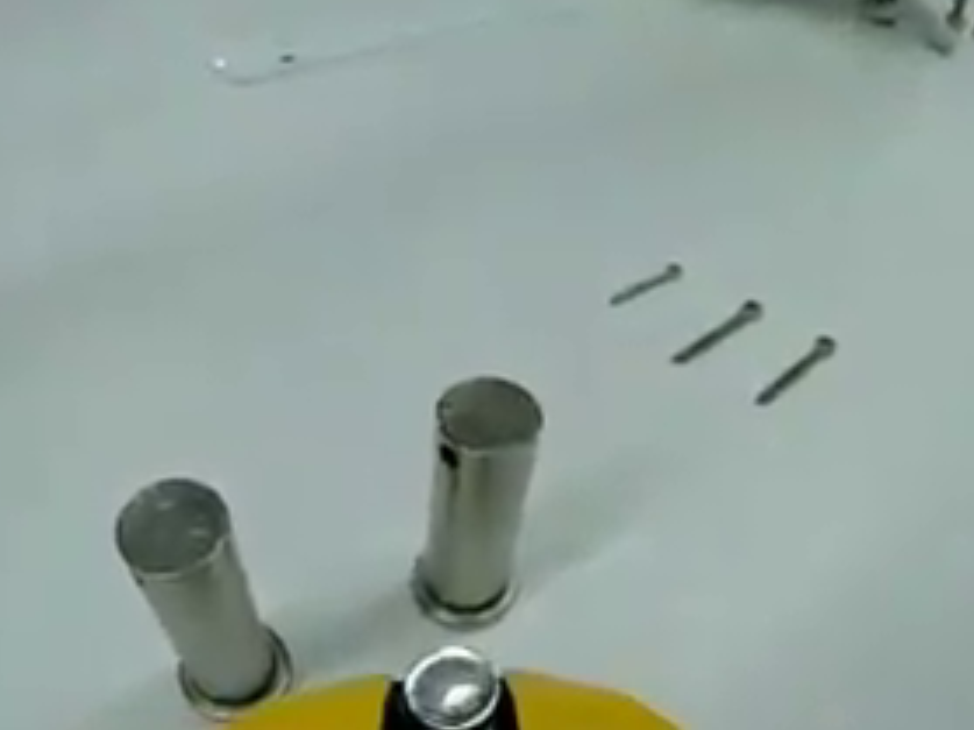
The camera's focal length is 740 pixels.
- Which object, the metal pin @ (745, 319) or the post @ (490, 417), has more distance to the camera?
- The metal pin.
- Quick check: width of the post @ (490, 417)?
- 0.018 meters.
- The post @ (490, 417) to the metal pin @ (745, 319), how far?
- 0.170 meters.
